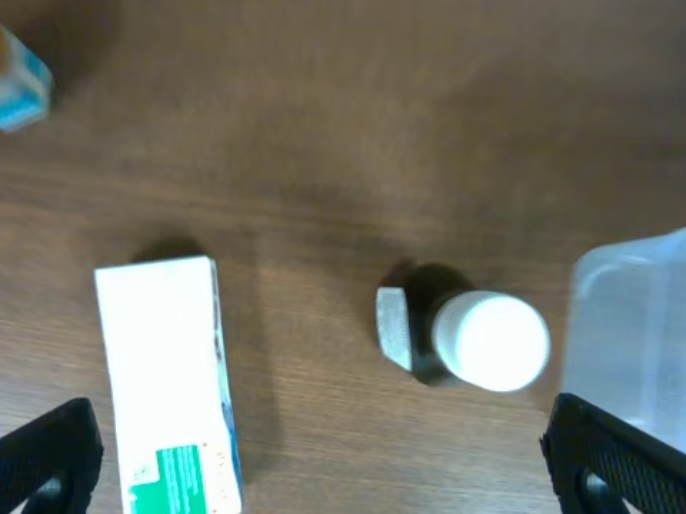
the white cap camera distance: 141 mm.
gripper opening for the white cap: 35 mm.
